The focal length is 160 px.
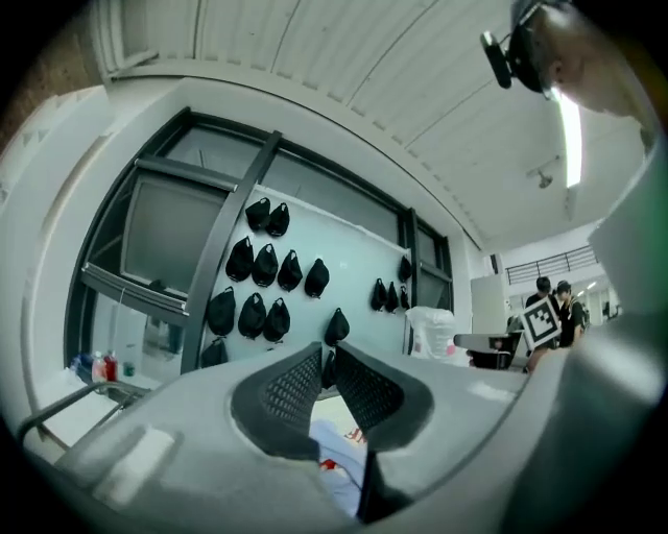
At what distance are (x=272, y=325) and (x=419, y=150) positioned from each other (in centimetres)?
206.4

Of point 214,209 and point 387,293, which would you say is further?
point 387,293

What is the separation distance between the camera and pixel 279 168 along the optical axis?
49.29 inches

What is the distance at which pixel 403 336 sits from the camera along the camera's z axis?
1.375m

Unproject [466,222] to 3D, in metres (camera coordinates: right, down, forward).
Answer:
(2.337, -0.685, 2.162)

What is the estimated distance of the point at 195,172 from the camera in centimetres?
75.8

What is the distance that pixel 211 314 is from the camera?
67.3 centimetres

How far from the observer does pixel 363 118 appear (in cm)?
113.9

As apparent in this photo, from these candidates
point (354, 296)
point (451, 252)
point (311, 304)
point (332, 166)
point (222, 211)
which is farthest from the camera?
point (451, 252)

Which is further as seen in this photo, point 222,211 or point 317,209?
point 317,209

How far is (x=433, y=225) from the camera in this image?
80.13 inches

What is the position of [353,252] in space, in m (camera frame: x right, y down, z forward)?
(0.197, -0.081, 1.302)

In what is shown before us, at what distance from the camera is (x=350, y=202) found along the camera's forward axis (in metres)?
1.539

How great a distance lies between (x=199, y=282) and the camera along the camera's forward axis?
26.39 inches

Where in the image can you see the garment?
[340, 458]

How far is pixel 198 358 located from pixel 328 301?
870 millimetres

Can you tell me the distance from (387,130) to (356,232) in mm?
1074

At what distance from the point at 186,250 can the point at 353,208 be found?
1443 mm
